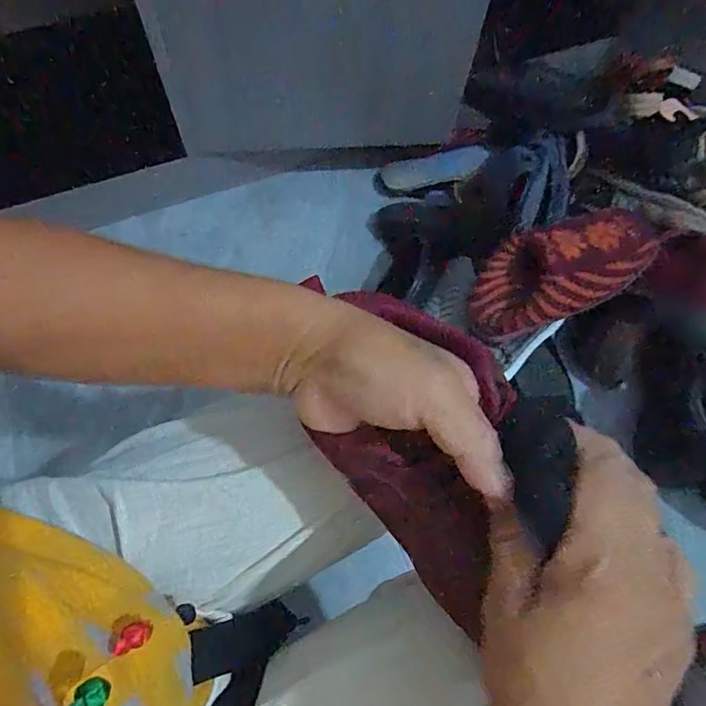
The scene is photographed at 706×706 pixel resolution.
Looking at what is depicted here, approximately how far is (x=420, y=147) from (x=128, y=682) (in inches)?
31.34

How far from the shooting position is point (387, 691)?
0.282m

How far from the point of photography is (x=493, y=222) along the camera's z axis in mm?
848

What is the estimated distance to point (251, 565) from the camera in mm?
350

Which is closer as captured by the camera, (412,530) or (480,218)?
(412,530)

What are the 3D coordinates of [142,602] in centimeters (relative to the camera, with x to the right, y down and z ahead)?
(-11.6, 13.7, 29.4)

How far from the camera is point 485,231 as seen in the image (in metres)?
0.857

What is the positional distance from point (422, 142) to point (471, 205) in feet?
0.414

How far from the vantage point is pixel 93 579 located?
280mm

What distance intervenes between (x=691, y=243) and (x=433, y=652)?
67.1cm

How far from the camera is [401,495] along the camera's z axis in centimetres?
25.0

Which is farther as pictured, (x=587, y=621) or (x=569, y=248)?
(x=569, y=248)

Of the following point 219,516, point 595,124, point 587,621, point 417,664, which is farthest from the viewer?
point 595,124

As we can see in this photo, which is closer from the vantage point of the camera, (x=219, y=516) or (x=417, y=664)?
(x=417, y=664)

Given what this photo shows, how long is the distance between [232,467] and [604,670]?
0.229 m

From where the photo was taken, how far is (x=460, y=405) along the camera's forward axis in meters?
0.206

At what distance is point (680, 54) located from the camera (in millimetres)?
743

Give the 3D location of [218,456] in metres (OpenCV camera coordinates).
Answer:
(-0.087, 0.067, 0.345)

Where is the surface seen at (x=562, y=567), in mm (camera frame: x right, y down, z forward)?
(76, 78, 193)

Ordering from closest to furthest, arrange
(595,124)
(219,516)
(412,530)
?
(412,530) → (219,516) → (595,124)

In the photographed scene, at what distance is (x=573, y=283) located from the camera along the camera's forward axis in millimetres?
622

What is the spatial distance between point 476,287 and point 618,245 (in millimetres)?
167

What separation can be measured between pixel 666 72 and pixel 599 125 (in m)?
0.106
